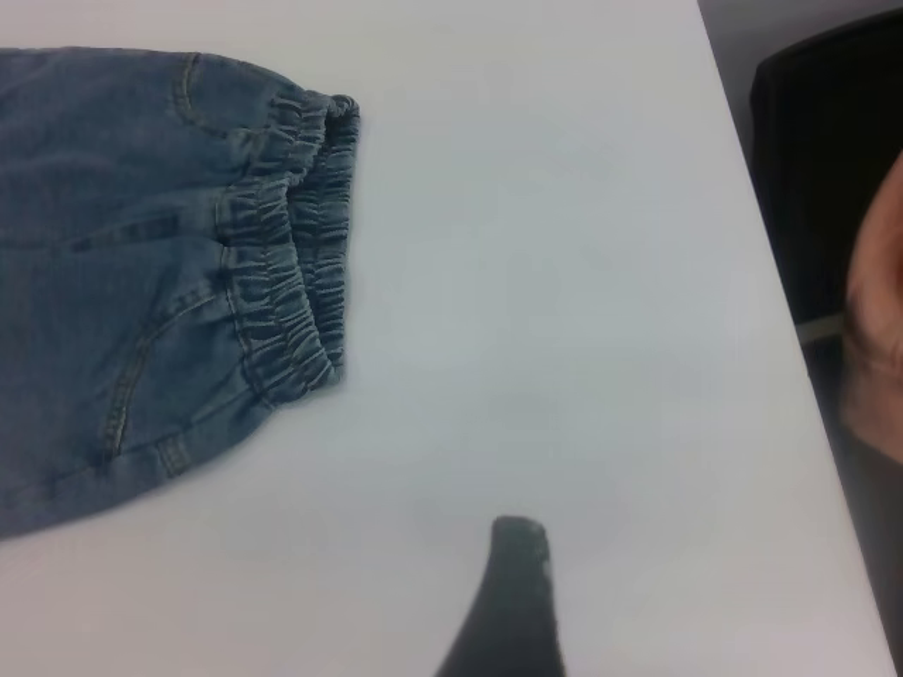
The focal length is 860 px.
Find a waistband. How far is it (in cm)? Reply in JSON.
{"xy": [288, 253], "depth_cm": 49.7}
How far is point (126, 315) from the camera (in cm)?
48.4
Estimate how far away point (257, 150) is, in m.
0.54
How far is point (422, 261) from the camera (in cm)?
51.4
